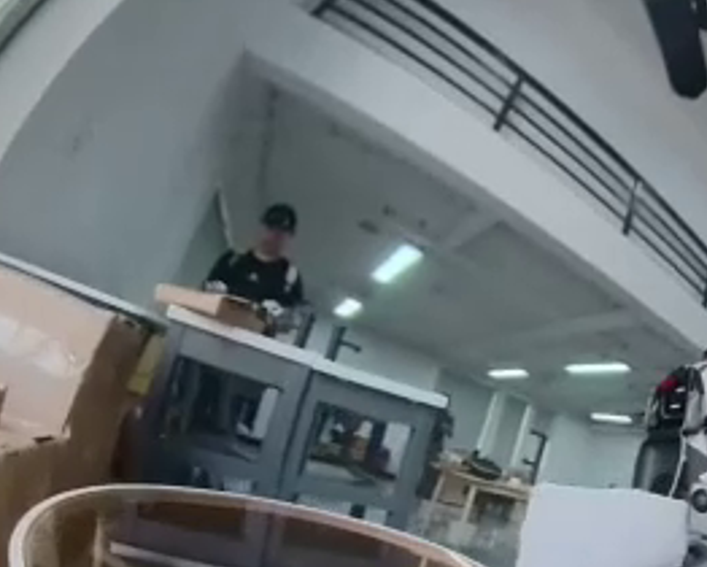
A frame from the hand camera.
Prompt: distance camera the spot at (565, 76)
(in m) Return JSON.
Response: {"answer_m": 3.522}

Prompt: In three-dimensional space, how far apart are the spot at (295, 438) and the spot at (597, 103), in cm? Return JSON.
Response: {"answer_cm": 405.3}

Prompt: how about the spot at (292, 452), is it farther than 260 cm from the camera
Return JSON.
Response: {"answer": false}

